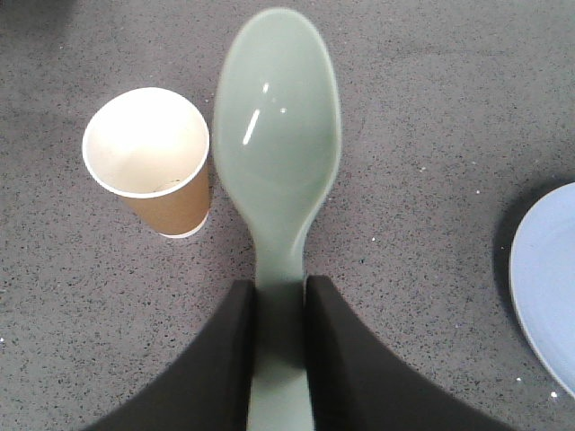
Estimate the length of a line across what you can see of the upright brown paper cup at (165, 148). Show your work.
Real span ≈ 8.5 cm
Edges: (123, 200), (198, 110)
Apparent span = √((198 − 123)² + (200 − 110)²) = 117 px
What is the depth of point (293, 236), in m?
0.12
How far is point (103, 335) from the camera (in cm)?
38.2
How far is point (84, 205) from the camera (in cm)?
43.3
